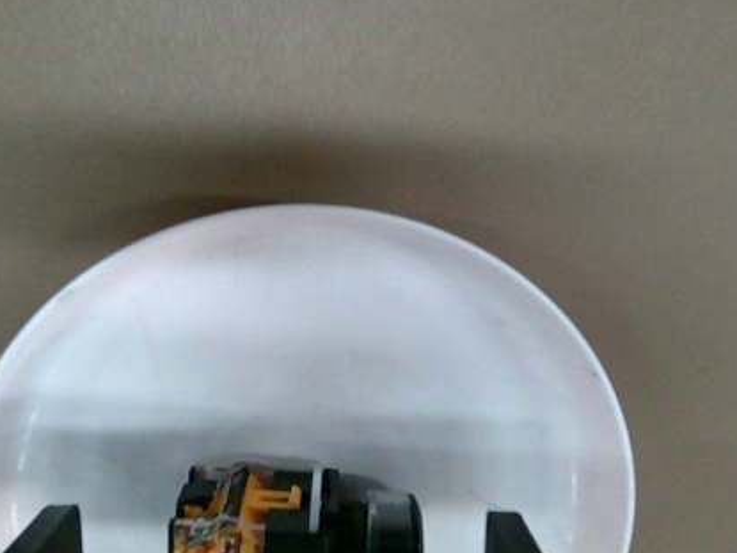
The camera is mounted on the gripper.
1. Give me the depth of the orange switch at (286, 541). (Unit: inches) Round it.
7 inches
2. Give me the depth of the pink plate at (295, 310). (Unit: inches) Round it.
7 inches
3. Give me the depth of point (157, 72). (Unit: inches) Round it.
7 inches
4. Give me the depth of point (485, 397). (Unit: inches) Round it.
8 inches
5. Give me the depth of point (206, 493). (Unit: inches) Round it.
7 inches
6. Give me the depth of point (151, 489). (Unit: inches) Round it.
8 inches
